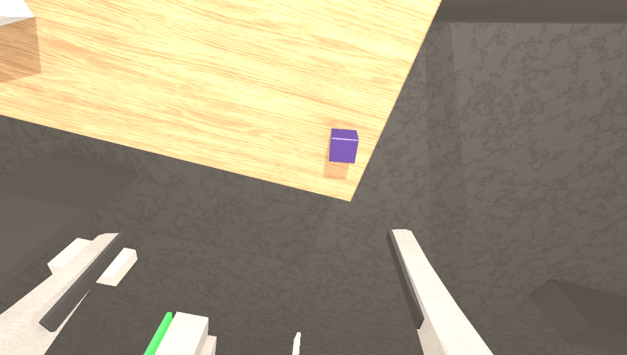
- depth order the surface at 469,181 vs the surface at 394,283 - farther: surface at 394,283
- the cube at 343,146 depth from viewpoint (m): 0.25
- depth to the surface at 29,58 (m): 0.24
